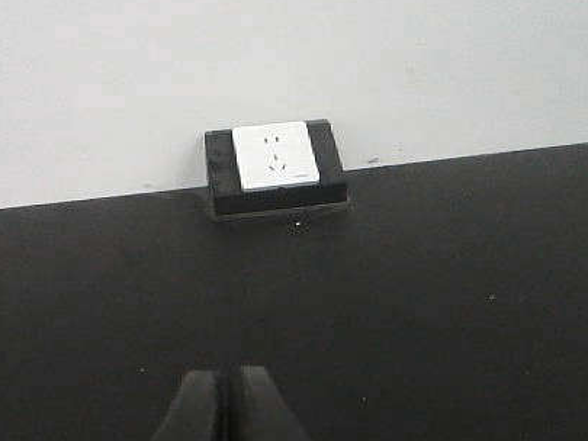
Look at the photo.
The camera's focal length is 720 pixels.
depth of pixel (282, 290) - 627 millimetres
viewer distance to pixel (237, 202) - 766 millimetres
pixel (285, 211) depth (from camera) - 779 millimetres
pixel (456, 364) distance from lens - 529 millimetres
camera range to pixel (427, 244) - 699 millimetres
